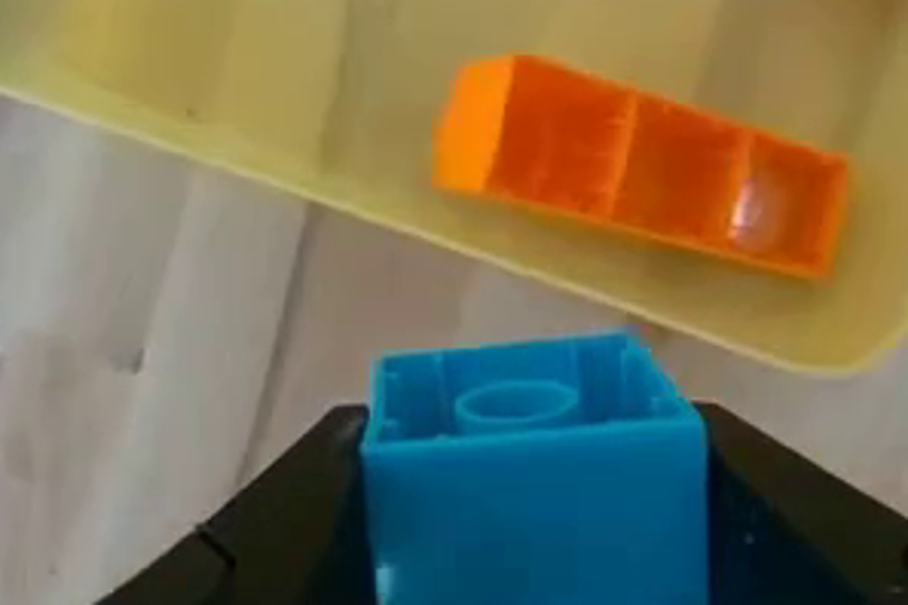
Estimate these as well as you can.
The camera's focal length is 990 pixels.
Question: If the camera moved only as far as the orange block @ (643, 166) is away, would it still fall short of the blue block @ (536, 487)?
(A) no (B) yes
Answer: A

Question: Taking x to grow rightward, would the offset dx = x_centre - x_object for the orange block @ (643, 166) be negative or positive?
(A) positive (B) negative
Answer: B

